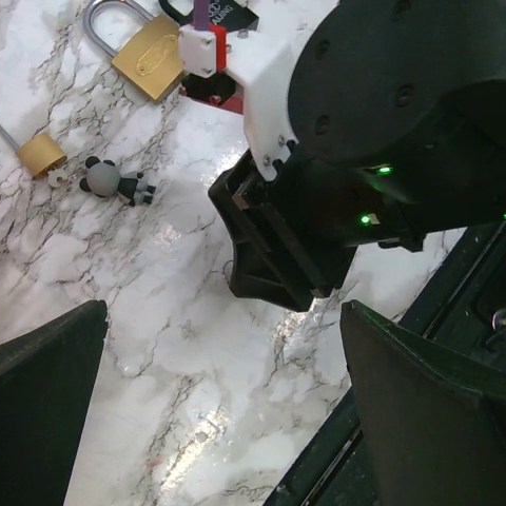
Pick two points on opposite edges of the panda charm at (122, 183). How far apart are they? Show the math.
Physical span ~ 5.4 cm
Opposite edges: (87, 173), (154, 192)
Apparent span = sqrt((154 - 87)**2 + (192 - 173)**2) = 70 px
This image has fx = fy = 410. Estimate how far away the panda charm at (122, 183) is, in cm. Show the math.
Depth = focal length * physical span / apparent span = 410 * 5.4 / 70 = 31.6 cm
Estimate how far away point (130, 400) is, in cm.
32.7
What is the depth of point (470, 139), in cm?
12.9
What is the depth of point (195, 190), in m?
0.361
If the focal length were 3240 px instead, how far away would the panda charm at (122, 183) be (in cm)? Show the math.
Depth = focal length * physical span / apparent span = 3240 * 5.4 / 70 = 249.9 cm
